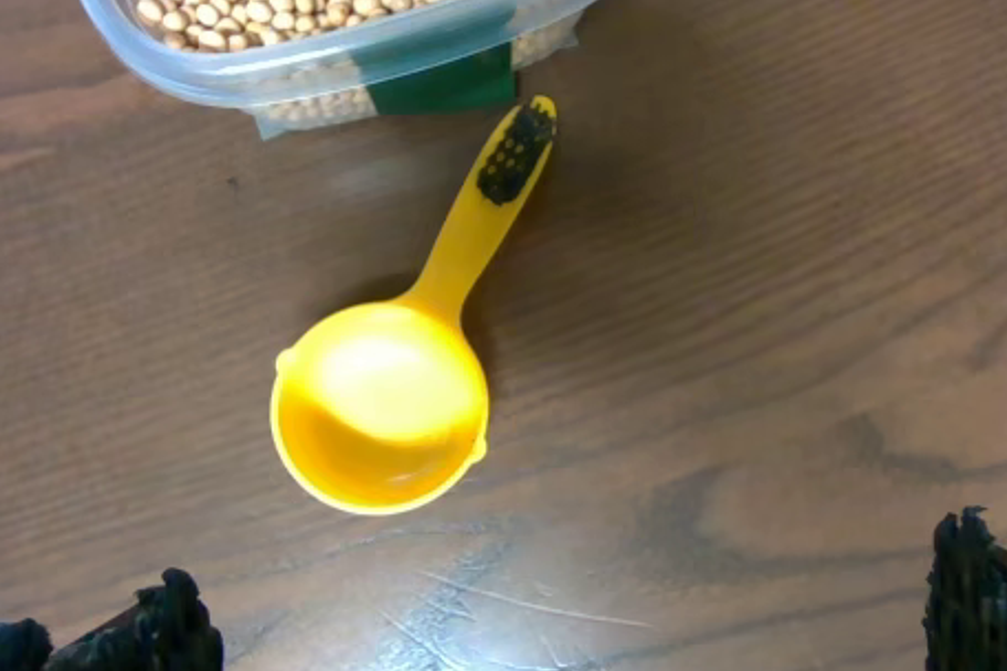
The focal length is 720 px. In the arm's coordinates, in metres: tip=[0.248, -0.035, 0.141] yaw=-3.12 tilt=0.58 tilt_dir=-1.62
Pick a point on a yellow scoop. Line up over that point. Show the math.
Yellow scoop: pixel (383, 385)
Where the gripper would land: (526, 534)
Gap right in the picture ≈ -0.046 m
Gap up in the picture ≈ 0.048 m
Picture right, in the arm's axes = (cos(yaw), sin(yaw)) = (cos(-3.12), sin(-3.12)) = (-1.000, -0.022)
Picture up, in the arm's axes = (-sin(yaw), cos(yaw)) = (0.022, -1.000)
Move = gap right × picture right + gap up × picture up = -0.046 × (-1.000, -0.022) + 0.048 × (0.022, -1.000) = (0.047, -0.047) m
New position = tip + move = (0.248, -0.035) + (0.047, -0.047) = (0.295, -0.082) m
Distance to move = √(0.047² + (-0.047)²) = 0.066 m
Already lined up (within 0.02 m)? 0.066 ≥ 0.02, so no
